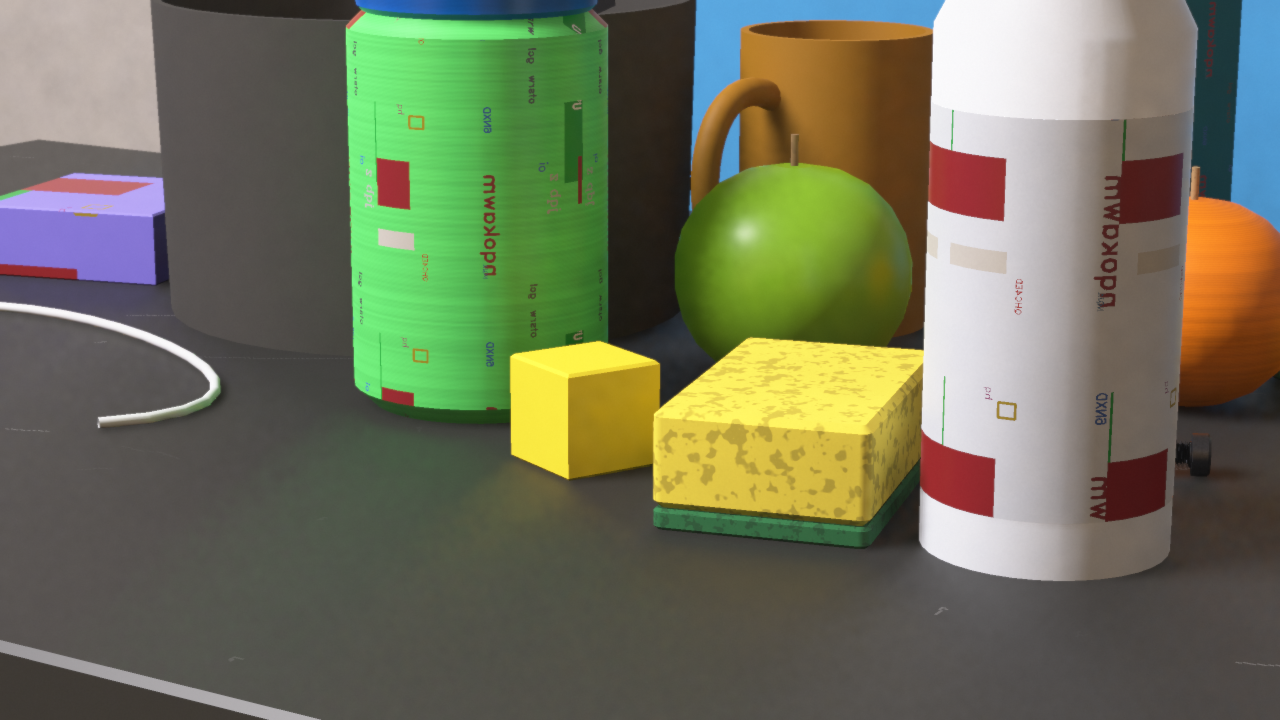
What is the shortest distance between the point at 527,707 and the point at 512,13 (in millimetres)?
270

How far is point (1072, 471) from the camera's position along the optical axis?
630 mm

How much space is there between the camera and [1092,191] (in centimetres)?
61.3

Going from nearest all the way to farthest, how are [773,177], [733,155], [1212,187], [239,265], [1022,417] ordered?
1. [1022,417]
2. [773,177]
3. [239,265]
4. [1212,187]
5. [733,155]

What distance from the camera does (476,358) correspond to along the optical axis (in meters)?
0.77

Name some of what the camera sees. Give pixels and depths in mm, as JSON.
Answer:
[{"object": "block", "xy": [584, 409], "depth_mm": 719}]

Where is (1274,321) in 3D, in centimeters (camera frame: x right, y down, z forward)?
(19.5, -1.2, 77.7)

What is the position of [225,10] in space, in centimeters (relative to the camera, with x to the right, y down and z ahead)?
(-16.1, -13.6, 98.7)

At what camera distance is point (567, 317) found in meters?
0.78

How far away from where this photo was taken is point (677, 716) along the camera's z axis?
0.55 meters

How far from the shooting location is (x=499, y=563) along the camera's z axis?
0.65 metres

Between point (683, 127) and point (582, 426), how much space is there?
228mm

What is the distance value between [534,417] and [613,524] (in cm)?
6.2

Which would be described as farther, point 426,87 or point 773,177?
point 773,177

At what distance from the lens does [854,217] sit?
800 millimetres

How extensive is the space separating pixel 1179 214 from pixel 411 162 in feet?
0.80

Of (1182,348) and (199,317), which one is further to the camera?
(199,317)

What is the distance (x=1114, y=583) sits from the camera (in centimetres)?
63.5
